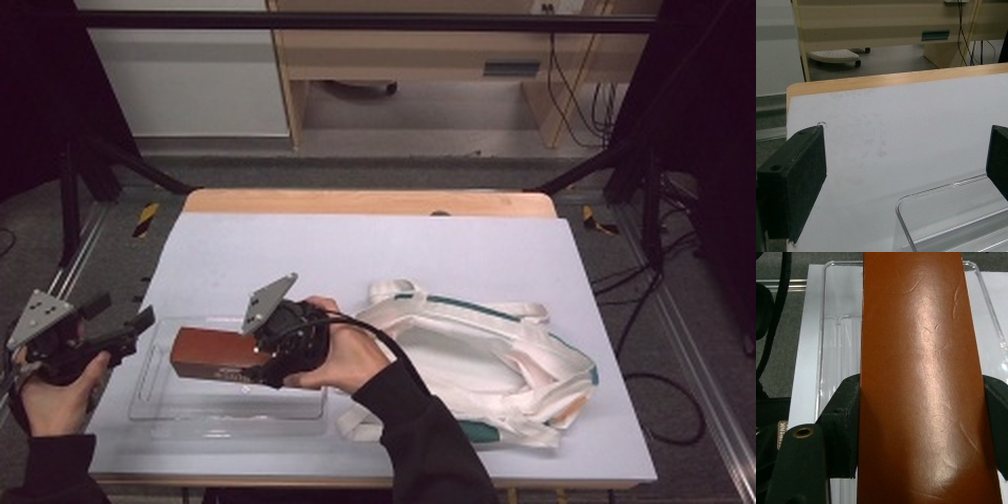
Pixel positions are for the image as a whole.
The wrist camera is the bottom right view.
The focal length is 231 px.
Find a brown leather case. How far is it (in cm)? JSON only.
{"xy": [922, 381], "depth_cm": 8.9}
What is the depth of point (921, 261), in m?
0.12
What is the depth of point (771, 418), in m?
0.40
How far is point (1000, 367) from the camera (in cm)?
27.5
